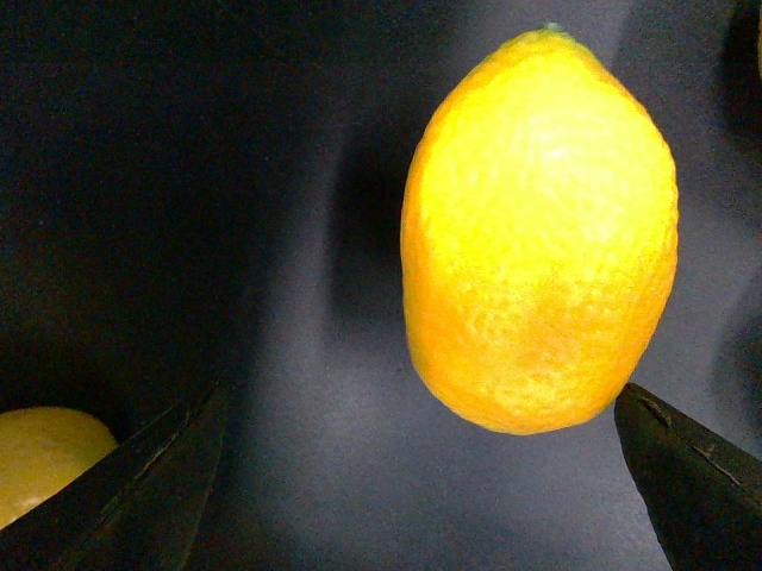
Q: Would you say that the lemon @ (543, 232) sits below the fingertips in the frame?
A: no
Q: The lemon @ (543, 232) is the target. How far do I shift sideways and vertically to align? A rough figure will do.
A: right by 0.02 m / up by 0.04 m
